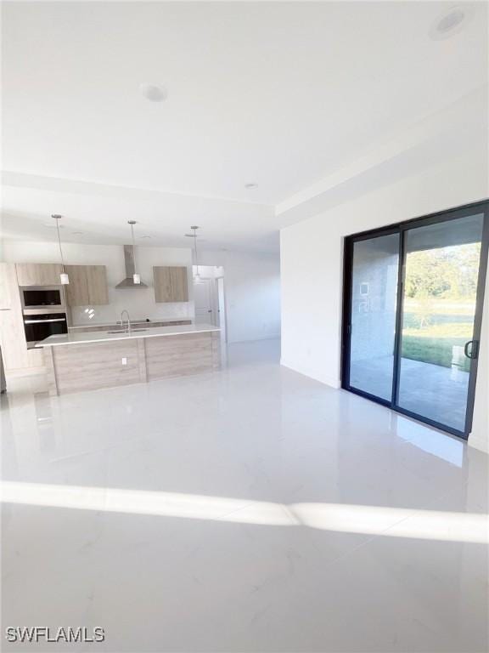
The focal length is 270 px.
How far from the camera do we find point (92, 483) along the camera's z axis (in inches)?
87.7

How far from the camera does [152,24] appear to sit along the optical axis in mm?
1366

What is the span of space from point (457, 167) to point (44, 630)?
4.32 metres

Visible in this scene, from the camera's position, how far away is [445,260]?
288 centimetres

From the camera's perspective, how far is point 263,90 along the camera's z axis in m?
1.85

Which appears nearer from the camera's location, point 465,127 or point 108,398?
point 465,127

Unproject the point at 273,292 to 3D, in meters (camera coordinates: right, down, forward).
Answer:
(0.94, -1.10, 8.62)

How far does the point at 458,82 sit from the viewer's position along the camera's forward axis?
1789 mm

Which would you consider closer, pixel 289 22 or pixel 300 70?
pixel 289 22

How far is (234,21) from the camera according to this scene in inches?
53.6

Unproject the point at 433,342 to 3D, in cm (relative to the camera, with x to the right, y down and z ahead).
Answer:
(218, 18, 312)

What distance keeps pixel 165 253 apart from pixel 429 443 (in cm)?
675

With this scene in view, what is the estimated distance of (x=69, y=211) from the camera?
13.1ft

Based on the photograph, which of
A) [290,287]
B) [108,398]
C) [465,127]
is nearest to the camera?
[465,127]

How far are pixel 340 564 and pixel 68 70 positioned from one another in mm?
3314

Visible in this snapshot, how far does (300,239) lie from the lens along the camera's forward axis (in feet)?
15.7

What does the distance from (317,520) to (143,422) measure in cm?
225

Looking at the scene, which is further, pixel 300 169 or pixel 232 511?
pixel 300 169

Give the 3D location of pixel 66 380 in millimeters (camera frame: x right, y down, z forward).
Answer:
(-2811, 852, 4266)

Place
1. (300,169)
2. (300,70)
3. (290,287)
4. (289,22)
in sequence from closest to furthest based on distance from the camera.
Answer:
(289,22) → (300,70) → (300,169) → (290,287)

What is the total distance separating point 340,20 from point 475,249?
2.27 metres

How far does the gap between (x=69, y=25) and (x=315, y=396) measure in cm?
411

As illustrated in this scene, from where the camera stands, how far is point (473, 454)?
2.51 metres
